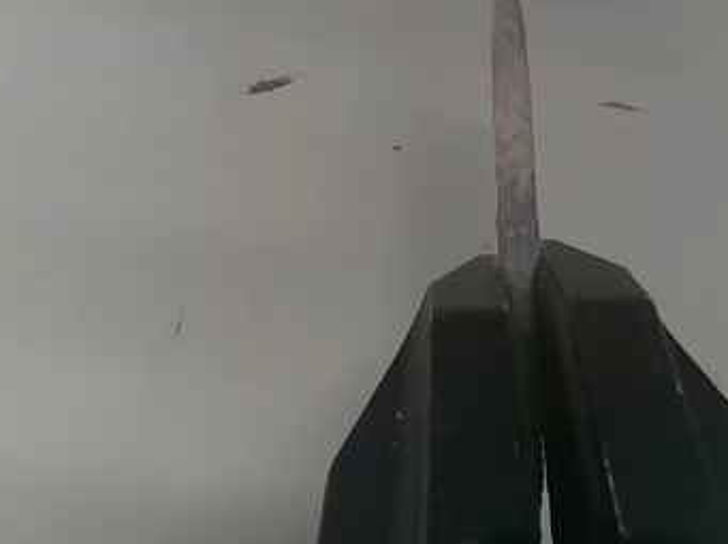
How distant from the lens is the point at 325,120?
0.14 m

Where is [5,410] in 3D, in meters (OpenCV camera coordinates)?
(-0.048, 0.018, 0.119)

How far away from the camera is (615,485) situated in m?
0.06

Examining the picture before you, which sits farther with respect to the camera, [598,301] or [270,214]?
[270,214]

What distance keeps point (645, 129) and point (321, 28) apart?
0.191 feet

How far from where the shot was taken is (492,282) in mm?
83

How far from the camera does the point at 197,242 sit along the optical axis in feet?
0.42

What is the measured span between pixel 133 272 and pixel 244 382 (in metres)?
0.03

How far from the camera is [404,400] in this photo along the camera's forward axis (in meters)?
0.07

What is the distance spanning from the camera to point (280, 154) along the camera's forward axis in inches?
5.29

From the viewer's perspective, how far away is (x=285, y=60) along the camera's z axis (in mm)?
143

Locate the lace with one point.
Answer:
(509, 107)

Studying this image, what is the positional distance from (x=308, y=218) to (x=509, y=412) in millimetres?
68

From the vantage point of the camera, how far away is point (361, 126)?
135mm

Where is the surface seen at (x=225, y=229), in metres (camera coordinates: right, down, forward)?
(-0.021, -0.007, 0.129)

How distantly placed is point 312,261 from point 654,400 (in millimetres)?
68
